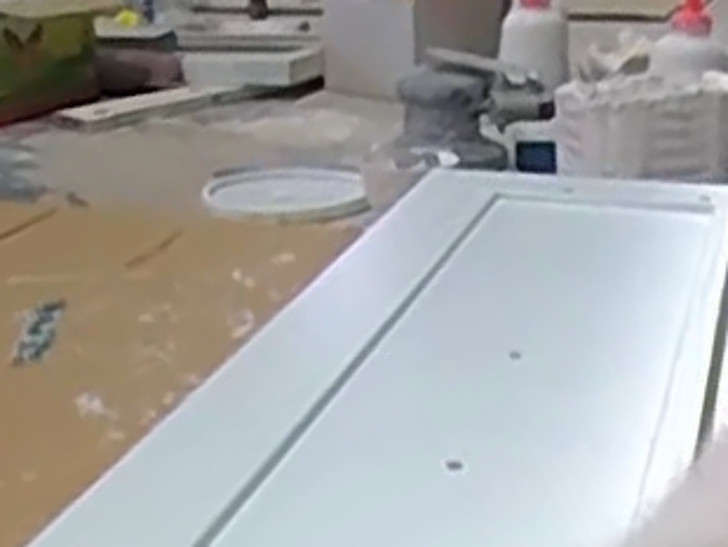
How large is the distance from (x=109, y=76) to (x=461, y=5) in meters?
0.351

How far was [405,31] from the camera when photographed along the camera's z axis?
1437 mm

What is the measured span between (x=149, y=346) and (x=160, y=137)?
0.576 meters

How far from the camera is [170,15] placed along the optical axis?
2.081m

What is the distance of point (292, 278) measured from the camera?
0.809 meters

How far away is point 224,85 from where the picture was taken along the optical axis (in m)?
1.362

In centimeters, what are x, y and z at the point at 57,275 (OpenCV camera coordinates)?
(-17.8, 0.1, 79.2)

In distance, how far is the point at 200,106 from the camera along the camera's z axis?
4.349 feet

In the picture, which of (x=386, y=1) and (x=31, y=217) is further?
(x=386, y=1)

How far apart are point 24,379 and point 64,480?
4.37 inches

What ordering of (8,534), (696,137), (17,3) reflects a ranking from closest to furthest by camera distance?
(8,534) < (696,137) < (17,3)

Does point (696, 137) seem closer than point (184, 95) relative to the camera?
Yes

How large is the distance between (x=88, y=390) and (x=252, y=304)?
0.148 m

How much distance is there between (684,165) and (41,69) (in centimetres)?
64.8

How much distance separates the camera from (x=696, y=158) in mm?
905

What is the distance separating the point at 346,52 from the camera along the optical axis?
1.416m

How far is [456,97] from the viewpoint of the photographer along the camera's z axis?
98.4 cm

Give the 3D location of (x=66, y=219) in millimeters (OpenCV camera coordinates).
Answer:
(-204, -38, 936)

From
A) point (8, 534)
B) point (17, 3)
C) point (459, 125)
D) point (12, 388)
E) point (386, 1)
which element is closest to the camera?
point (8, 534)

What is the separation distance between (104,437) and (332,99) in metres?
0.835

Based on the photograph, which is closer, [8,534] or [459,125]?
[8,534]

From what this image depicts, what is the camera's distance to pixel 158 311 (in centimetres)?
73.2

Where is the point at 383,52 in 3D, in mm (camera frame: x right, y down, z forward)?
(19, -226, 1442)
